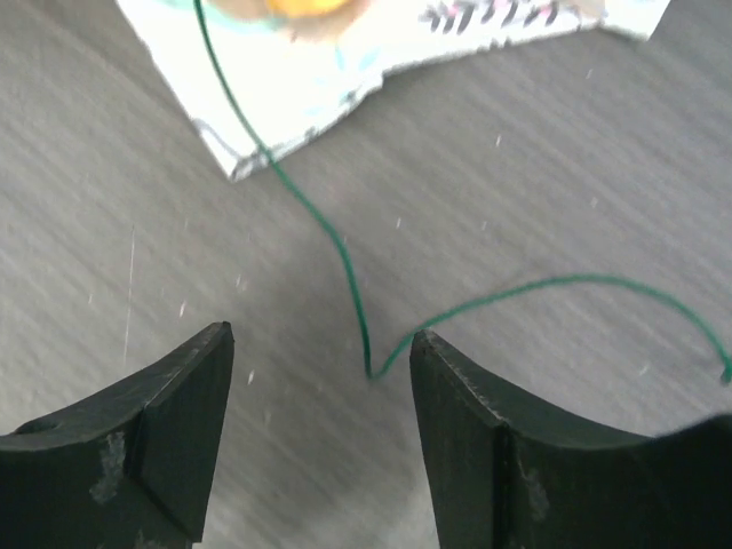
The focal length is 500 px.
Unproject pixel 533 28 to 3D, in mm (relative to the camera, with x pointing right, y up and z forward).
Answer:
(68, 100, 206)

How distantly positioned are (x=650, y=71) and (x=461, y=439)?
0.633ft

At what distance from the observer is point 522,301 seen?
190 mm

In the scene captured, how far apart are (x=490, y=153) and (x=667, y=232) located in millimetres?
76

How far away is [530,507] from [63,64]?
21.2cm

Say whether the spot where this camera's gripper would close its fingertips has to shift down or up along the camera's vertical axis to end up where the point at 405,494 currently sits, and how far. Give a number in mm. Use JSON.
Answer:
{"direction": "down", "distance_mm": 57}

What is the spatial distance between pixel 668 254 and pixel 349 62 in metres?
0.143

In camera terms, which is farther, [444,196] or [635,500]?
[444,196]

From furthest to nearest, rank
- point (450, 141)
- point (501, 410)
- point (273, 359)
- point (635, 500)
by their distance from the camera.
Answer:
point (450, 141)
point (273, 359)
point (501, 410)
point (635, 500)

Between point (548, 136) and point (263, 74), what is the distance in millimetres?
114

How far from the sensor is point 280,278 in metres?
0.179

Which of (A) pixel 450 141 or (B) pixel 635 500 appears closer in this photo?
(B) pixel 635 500

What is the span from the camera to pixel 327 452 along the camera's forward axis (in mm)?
172

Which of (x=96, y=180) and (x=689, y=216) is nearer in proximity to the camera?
(x=96, y=180)

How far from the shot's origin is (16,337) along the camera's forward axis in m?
0.164

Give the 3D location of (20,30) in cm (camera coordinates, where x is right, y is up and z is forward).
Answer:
(-13.5, 9.5, 18.2)

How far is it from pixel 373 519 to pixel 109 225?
141 mm

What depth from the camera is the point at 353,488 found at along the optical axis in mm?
171

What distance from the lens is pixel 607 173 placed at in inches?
7.98

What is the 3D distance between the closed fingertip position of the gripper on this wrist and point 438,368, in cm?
4.8

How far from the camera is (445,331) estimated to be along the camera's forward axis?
7.24 inches

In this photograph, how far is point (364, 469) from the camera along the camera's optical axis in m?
0.172

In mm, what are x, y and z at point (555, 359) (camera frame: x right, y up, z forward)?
(69, -32, 187)

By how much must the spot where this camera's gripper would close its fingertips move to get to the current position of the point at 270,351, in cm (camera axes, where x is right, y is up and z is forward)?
(-2.0, -0.8, 2.6)

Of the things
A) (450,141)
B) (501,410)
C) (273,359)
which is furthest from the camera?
(450,141)

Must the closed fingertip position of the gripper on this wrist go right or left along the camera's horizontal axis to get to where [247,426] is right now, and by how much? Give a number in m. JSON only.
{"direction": "left", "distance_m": 0.027}

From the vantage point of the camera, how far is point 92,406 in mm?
83
